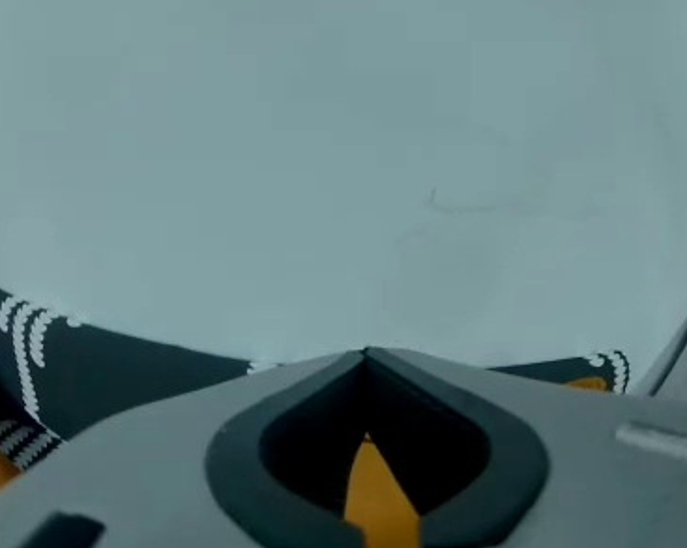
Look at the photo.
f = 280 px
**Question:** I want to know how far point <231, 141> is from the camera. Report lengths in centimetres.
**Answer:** 31.9 cm.

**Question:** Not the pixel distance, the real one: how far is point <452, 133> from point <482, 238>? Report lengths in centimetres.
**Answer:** 15.7 cm.

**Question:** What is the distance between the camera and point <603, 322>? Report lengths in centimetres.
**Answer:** 47.0 cm.

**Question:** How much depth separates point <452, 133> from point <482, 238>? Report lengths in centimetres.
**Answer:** 6.6 cm.

